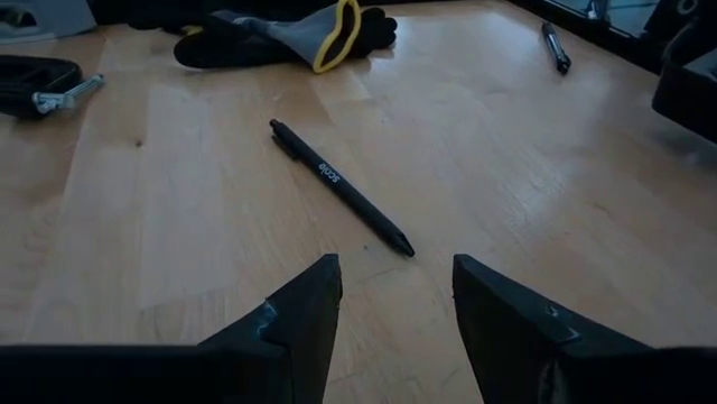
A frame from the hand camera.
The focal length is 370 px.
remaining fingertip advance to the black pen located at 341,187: 11 centimetres.
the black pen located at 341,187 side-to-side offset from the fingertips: Left 2 centimetres.
